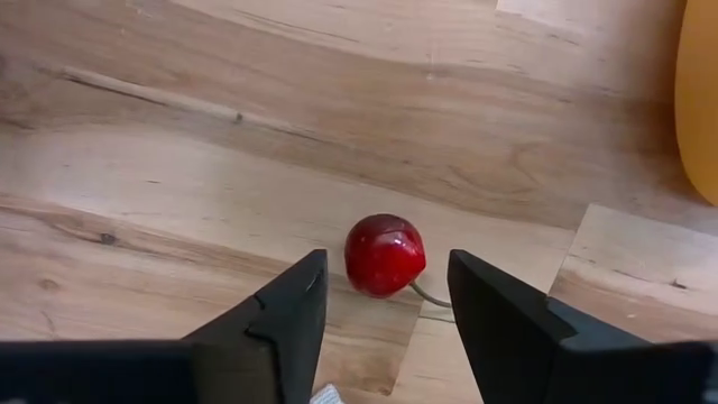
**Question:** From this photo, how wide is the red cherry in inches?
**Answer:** 0.9

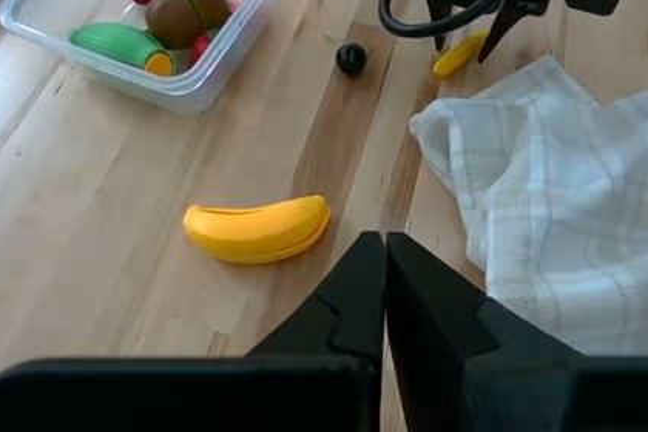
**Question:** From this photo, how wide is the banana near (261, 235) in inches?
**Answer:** 1.4

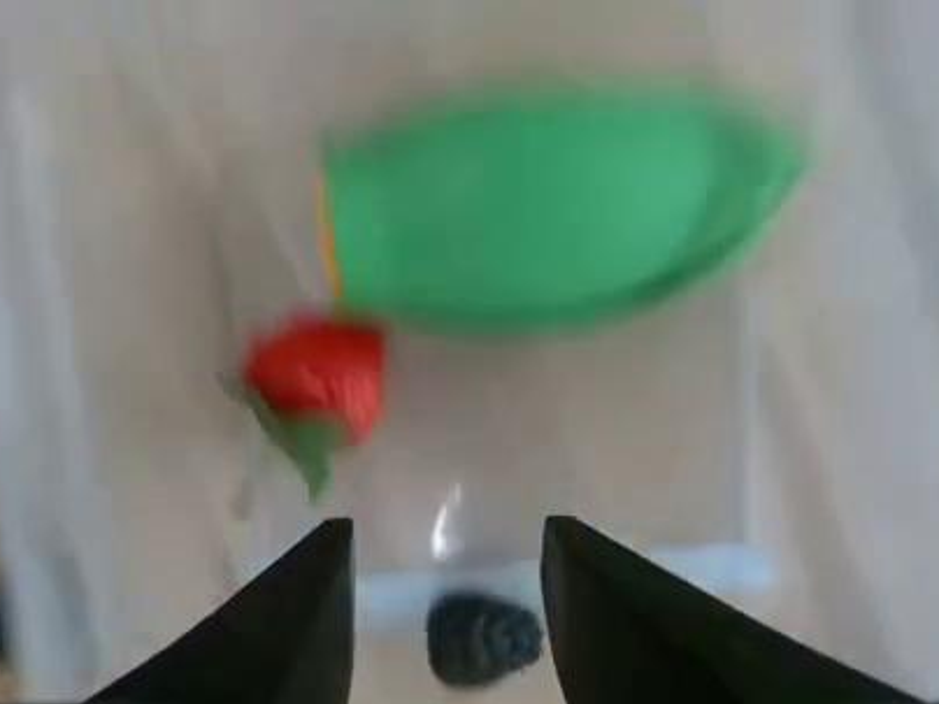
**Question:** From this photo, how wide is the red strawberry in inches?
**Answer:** 1.2

